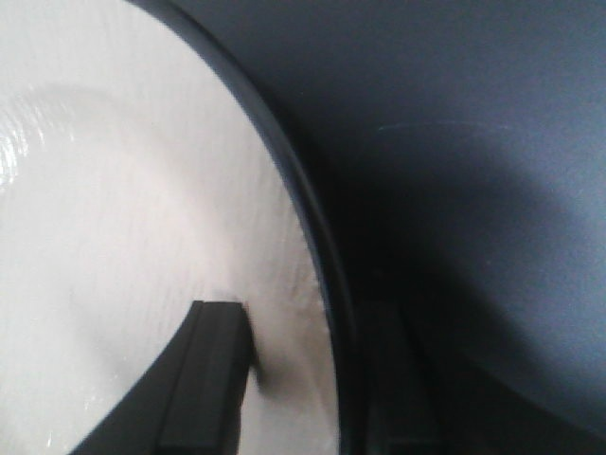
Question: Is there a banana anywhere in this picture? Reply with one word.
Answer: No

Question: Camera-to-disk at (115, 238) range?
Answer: 5.5 inches

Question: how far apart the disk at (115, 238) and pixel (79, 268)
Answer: 0.8 inches

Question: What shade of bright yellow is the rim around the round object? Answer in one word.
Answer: Black

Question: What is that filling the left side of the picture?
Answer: It is a pale, round, shiny object with a dark rim, possibly a plate or dish.

